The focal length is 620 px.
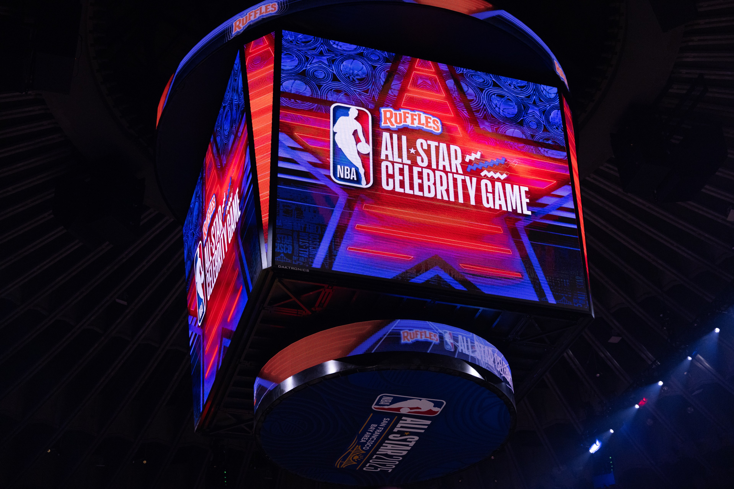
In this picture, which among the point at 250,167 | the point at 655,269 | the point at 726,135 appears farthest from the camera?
the point at 655,269

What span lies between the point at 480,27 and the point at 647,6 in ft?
14.2

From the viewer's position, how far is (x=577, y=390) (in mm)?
21656

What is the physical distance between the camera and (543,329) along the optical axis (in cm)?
1025

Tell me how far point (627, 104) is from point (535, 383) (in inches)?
280

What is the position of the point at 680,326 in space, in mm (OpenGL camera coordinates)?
(9266, -2436, -18391)

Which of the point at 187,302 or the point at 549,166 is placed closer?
the point at 549,166

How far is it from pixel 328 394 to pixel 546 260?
12.9 feet

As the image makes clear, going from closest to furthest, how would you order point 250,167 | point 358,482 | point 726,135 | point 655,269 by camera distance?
point 250,167 → point 358,482 → point 726,135 → point 655,269

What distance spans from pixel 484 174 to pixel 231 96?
15.1ft

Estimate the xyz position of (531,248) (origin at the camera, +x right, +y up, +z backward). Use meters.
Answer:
(2.55, -0.07, -9.67)

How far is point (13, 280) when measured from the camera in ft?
52.9

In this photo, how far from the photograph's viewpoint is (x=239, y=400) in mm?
11164

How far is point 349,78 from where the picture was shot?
1026cm

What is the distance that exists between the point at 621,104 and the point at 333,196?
888 centimetres

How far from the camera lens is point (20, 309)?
16266 mm

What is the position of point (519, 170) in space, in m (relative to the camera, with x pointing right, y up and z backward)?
(2.55, 1.24, -10.44)

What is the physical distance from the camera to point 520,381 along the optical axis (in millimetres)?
11633

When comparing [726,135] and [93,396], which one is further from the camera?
[93,396]

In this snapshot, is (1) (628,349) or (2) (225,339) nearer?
(2) (225,339)

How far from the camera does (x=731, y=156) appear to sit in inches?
616

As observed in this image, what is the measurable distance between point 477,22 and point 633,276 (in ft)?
35.0

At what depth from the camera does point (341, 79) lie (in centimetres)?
1019
